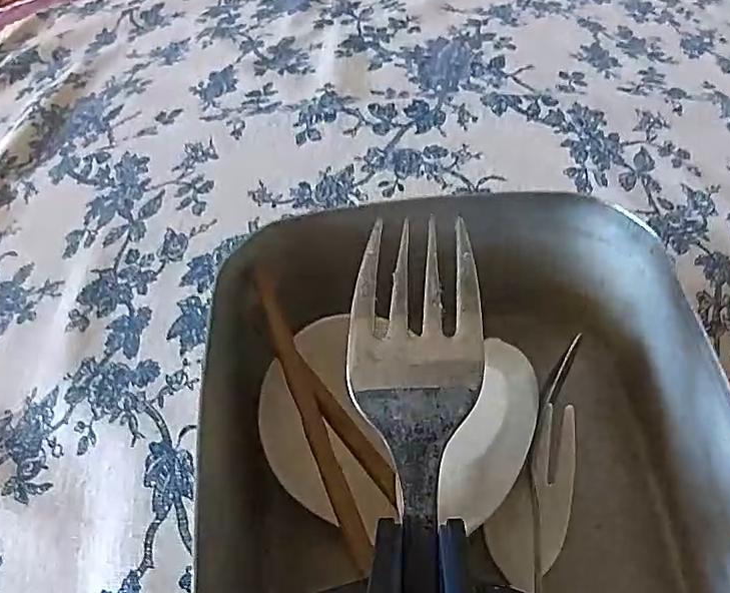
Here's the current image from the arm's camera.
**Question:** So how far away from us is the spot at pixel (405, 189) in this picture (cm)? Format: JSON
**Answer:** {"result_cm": 26.7}

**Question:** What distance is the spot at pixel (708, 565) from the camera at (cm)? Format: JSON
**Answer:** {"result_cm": 13.2}

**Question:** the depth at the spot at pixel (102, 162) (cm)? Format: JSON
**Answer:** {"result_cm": 30.7}

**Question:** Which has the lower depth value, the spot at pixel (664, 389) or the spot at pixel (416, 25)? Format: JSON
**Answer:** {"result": "spot at pixel (664, 389)"}

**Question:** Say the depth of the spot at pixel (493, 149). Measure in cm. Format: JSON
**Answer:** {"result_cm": 28.3}

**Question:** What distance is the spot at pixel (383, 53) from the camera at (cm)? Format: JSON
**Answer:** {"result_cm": 36.4}

